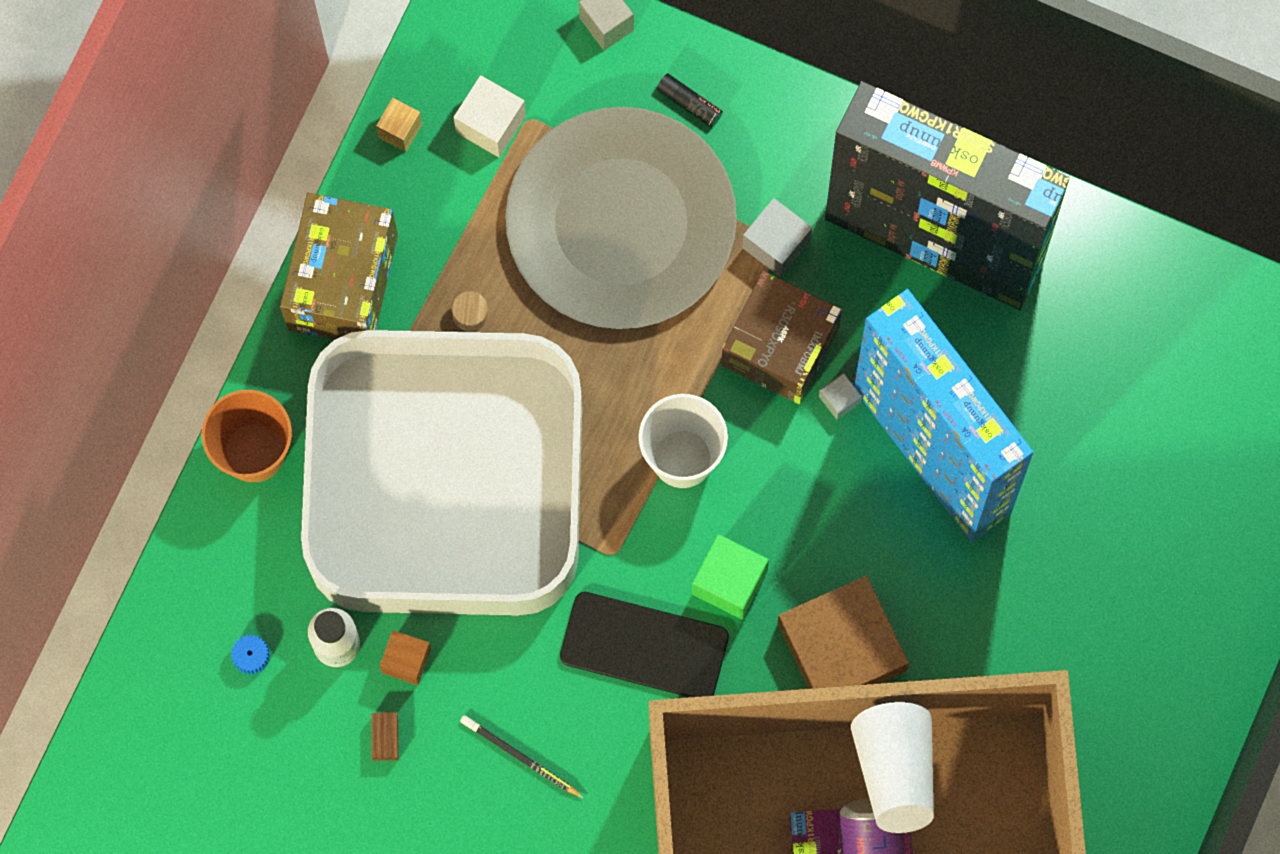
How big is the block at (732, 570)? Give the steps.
True size ≈ 6.3 cm
Edges: (715, 605), (744, 547)
Size in pixels = √((744 − 715)² + (605 − 547)²) = 65 px
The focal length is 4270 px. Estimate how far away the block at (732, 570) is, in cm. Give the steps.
Depth = focal length × true size / size in pixels = 4270 × 6.3 / 65 = 413.9 cm
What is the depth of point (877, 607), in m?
4.21
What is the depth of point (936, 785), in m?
4.21
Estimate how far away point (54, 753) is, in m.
4.23
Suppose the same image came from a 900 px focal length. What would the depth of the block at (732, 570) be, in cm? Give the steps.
Depth = focal length × true size / size in pixels = 900 × 6.3 / 65 = 87.2 cm
